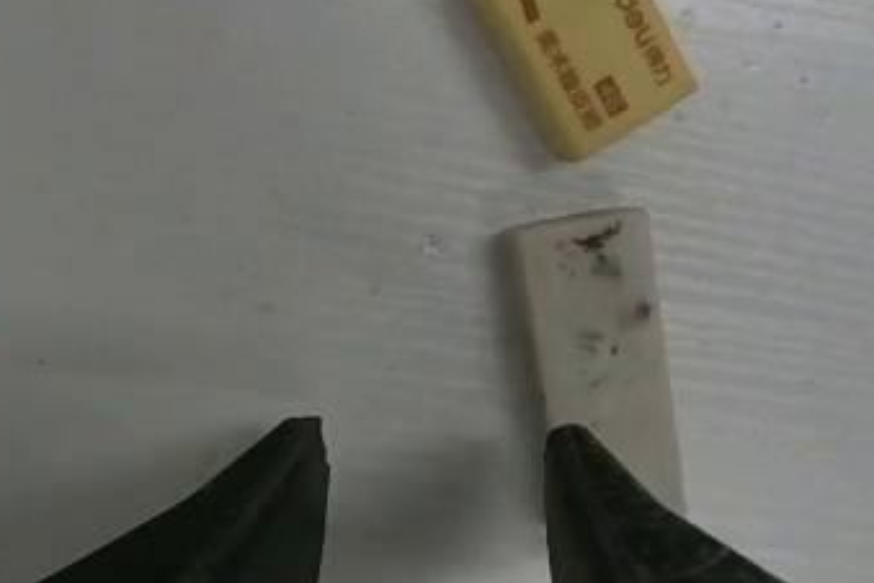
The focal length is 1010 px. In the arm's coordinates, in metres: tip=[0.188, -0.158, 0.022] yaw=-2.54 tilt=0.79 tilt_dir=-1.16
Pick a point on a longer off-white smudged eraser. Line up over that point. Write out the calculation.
Longer off-white smudged eraser: at (596, 344)
Spot straight below the gripper: (420, 426)
Error right in the image ≈ 0.025 m
Error up in the image ≈ 0.013 m
Image right, in the arm's axes = (cos(yaw), sin(yaw)) = (cos(-2.54), sin(-2.54)) = (-0.824, -0.566)
Image up, in the arm's axes = (-sin(yaw), cos(yaw)) = (0.566, -0.824)
Move = error right × image right + error up × image up = 0.025 × (-0.824, -0.566) + 0.013 × (0.566, -0.824) = (-0.013, -0.025) m
Target = tip + move = (0.188, -0.158) + (-0.013, -0.025) = (0.175, -0.183) m
Distance to move = √((-0.013)² + (-0.025)²) = 0.028 m
Lined up before the move (within 0.02 m)? 0.028 ≥ 0.02, so no
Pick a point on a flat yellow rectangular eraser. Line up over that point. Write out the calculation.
Flat yellow rectangular eraser: at (581, 29)
Spot straight below the gripper: (420, 426)
Error right in the image ≈ 0.021 m
Error up in the image ≈ 0.059 m
Image right, in the arm's axes = (cos(yaw), sin(yaw)) = (cos(-2.54), sin(-2.54)) = (-0.824, -0.566)
Image up, in the arm's axes = (-sin(yaw), cos(yaw)) = (0.566, -0.824)
Move = error right × image right + error up × image up = 0.021 × (-0.824, -0.566) + 0.059 × (0.566, -0.824) = (0.016, -0.061) m
Target = tip + move = (0.188, -0.158) + (0.016, -0.061) = (0.204, -0.219) m
Distance to move = √(0.016² + (-0.061)²) = 0.063 m
Lined up before the move (within 0.02 m)? 0.063 ≥ 0.02, so no
